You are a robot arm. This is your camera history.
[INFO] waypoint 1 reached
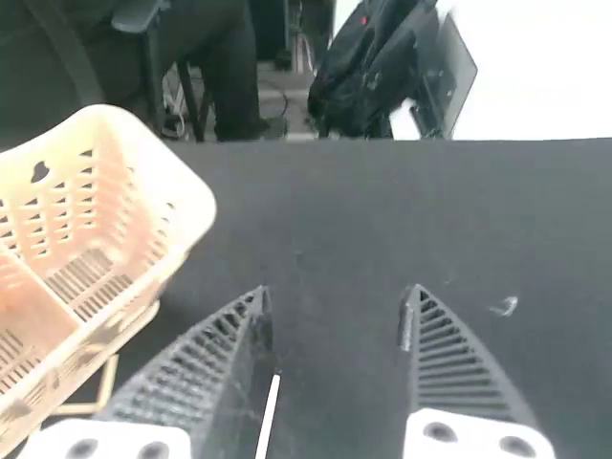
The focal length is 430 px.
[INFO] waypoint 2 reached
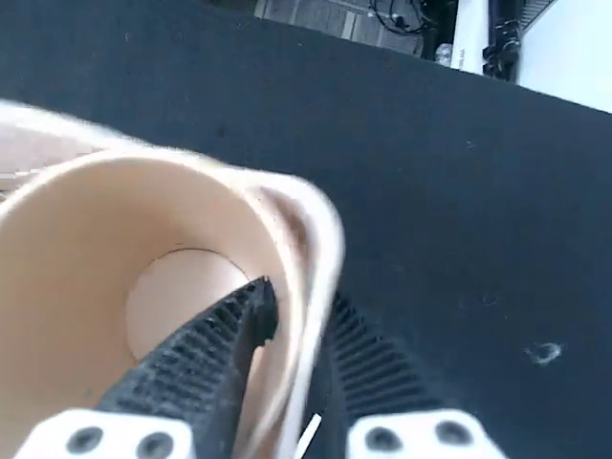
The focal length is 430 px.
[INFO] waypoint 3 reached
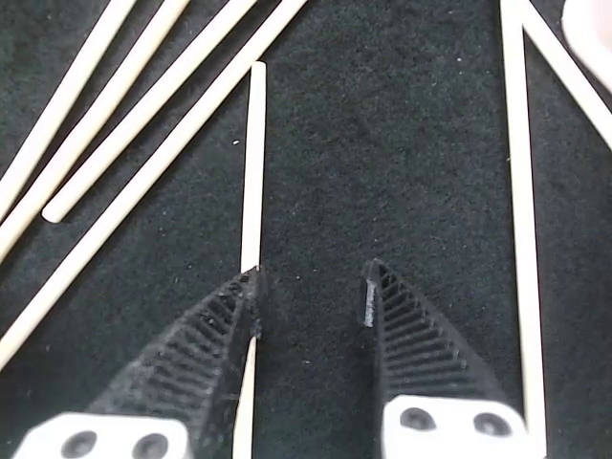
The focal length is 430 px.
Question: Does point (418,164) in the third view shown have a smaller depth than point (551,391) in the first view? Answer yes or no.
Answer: yes

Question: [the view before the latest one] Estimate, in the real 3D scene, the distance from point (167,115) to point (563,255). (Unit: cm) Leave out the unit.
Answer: 26.1

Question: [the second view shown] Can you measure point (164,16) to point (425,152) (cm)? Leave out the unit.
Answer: 18.7

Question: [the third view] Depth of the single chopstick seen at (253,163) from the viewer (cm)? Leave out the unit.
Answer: 14.1

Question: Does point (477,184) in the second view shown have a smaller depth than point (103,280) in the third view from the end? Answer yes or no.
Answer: yes

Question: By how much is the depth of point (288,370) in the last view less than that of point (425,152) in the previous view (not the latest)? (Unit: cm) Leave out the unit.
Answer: 14.0

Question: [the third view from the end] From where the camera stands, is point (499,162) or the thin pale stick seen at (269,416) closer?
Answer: thin pale stick seen at (269,416)

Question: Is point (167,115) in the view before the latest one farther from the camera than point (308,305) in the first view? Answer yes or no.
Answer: no

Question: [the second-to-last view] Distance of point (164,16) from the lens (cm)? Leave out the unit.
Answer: 27.6

